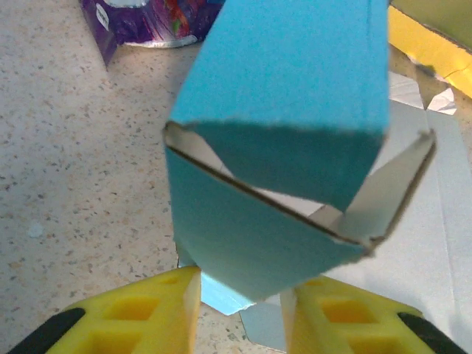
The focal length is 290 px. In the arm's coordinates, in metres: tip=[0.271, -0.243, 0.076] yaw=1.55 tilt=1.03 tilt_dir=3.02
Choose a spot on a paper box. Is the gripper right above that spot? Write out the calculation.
Paper box: pixel (279, 119)
Spot straight below the gripper: (239, 282)
Gap right in the picture ≈ -0.004 m
Gap up in the picture ≈ 0.014 m
Picture right, in the arm's axes = (cos(yaw), sin(yaw)) = (cos(1.55), sin(1.55)) = (0.021, 1.000)
Picture up, in the arm's axes = (-sin(yaw), cos(yaw)) = (-1.000, 0.021)
Move = gap right × picture right + gap up × picture up = -0.004 × (0.021, 1.000) + 0.014 × (-1.000, 0.021) = (-0.014, -0.004) m
Target = tip + move = (0.271, -0.243) + (-0.014, -0.004) = (0.257, -0.247) m
Length of the move = √((-0.014)² + (-0.004)²) = 0.015 m
Lined up (within 0.02 m)? 0.015 < 0.02, so yes
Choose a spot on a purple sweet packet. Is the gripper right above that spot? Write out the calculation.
Purple sweet packet: pixel (151, 23)
Spot straight below the gripper: (239, 282)
Gap right in the picture ≈ -0.060 m
Gap up in the picture ≈ 0.180 m
Picture right, in the arm's axes = (cos(yaw), sin(yaw)) = (cos(1.55), sin(1.55)) = (0.021, 1.000)
Picture up, in the arm's axes = (-sin(yaw), cos(yaw)) = (-1.000, 0.021)
Move = gap right × picture right + gap up × picture up = -0.060 × (0.021, 1.000) + 0.180 × (-1.000, 0.021) = (-0.181, -0.056) m
Target = tip + move = (0.271, -0.243) + (-0.181, -0.056) = (0.090, -0.299) m
Length of the move = √((-0.181)² + (-0.056)²) = 0.189 m
Lined up (within 0.02 m)? 0.189 ≥ 0.02, so no
